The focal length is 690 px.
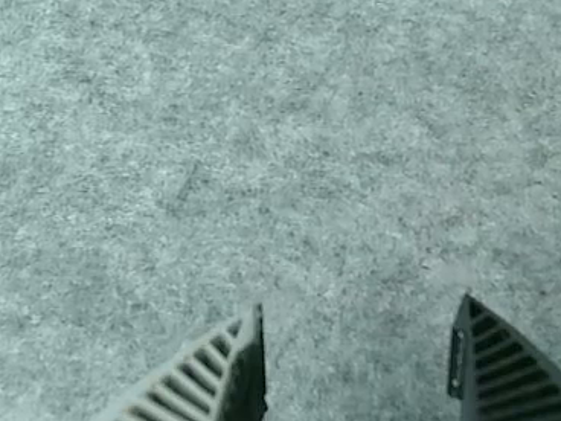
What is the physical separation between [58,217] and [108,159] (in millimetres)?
21

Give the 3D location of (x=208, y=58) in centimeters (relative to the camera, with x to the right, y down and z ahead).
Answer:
(-2.1, -4.5, 20.6)

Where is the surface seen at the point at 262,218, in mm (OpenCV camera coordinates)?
(-5, 2, 191)

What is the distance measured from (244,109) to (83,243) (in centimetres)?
5.8

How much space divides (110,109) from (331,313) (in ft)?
0.28

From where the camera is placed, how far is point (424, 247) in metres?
0.19

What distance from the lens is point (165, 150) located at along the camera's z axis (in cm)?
19.7

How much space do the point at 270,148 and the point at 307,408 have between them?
71 millimetres

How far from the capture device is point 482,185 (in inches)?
7.69

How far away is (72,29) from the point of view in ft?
0.69

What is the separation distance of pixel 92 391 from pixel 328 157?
0.286ft

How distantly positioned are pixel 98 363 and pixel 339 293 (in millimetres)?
64

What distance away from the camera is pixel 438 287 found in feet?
0.61

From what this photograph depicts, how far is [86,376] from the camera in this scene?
7.04 inches

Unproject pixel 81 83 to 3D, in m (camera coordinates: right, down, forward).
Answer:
(-0.057, -0.037, 0.203)

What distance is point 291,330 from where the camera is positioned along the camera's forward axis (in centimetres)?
18.3

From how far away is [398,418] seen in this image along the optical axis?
0.18 metres

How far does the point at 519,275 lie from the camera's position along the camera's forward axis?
18.8cm
